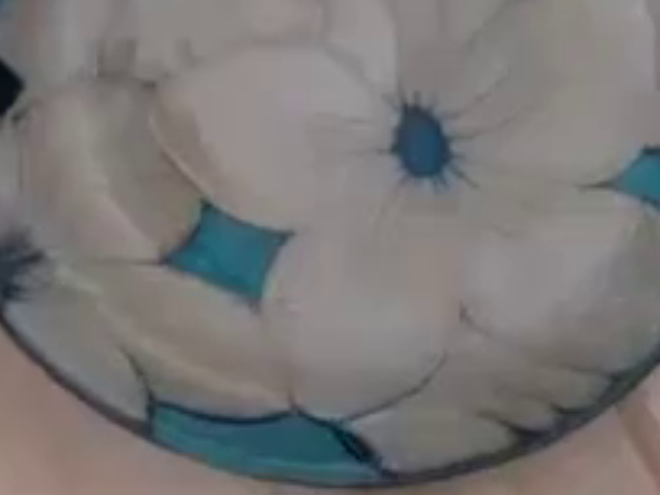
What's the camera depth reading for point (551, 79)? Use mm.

284

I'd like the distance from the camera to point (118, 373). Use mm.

265

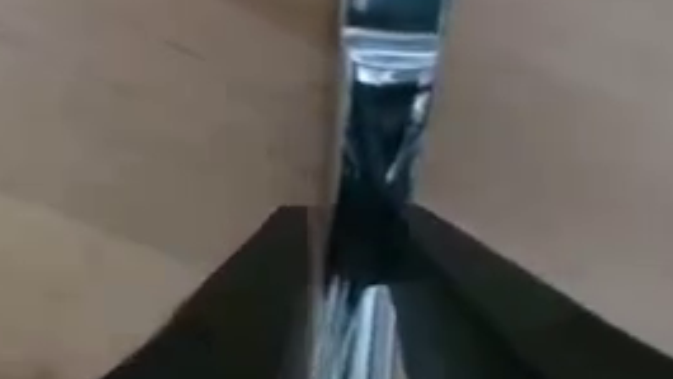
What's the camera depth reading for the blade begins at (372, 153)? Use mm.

96

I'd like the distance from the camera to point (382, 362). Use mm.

105

